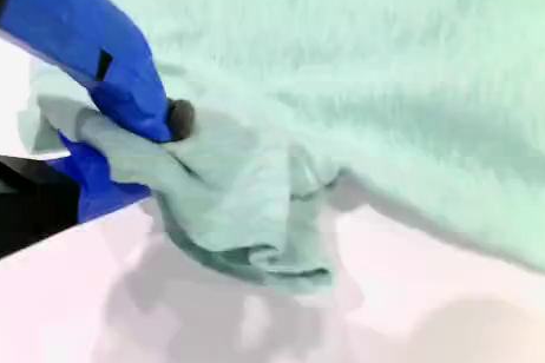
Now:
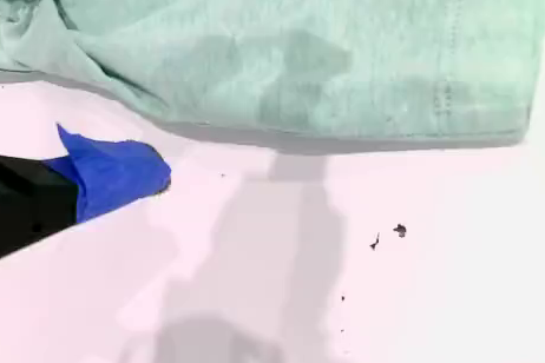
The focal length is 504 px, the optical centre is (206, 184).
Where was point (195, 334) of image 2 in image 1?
out of view
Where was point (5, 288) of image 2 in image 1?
out of view
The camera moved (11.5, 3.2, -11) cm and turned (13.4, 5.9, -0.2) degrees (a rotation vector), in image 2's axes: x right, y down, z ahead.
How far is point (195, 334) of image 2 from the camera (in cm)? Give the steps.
Match in image 1: out of view, so can't triangulate
Estimated depth: about 16.7 cm
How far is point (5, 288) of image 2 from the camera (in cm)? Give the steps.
Match in image 1: out of view, so can't triangulate
Estimated depth: about 21.8 cm
